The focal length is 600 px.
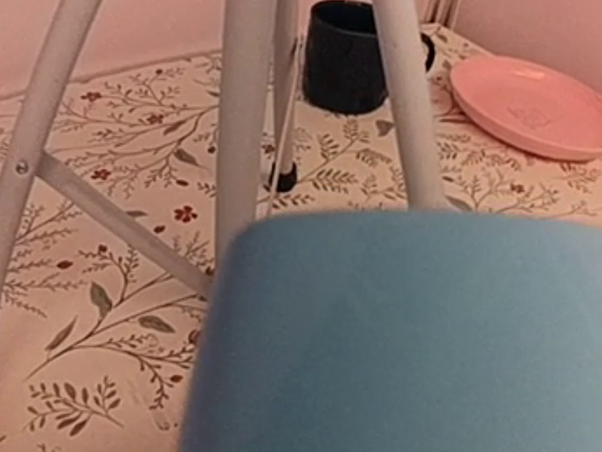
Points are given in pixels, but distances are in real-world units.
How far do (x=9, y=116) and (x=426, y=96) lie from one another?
434 millimetres

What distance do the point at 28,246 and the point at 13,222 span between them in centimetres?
17.6

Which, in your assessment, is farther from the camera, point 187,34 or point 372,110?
point 187,34

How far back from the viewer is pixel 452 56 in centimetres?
69.8

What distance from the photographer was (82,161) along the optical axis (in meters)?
0.45

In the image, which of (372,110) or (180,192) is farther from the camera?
(372,110)

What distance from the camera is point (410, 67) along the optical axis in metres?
0.18

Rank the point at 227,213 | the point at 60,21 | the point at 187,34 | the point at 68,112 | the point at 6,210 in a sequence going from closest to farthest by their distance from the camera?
the point at 60,21, the point at 6,210, the point at 227,213, the point at 68,112, the point at 187,34

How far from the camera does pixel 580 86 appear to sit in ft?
2.04

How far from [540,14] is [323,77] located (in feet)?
1.20

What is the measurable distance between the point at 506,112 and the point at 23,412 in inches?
20.43

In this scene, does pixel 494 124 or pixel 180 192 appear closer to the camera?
pixel 180 192

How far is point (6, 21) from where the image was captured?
497 mm

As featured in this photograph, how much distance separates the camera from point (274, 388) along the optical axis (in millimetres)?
59

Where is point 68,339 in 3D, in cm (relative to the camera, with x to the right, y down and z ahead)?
(-13.3, 6.4, 31.9)

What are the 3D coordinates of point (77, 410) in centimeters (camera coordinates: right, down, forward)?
(-11.7, 9.4, 28.5)

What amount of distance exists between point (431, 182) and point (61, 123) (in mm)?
396

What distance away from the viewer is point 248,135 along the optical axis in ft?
0.77

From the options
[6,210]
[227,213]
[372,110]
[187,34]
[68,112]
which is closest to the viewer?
[6,210]

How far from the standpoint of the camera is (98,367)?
30.7 cm

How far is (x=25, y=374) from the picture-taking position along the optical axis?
0.973 feet

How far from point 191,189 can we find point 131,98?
0.491ft

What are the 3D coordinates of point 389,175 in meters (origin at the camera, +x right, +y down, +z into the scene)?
(0.072, -0.041, 0.478)
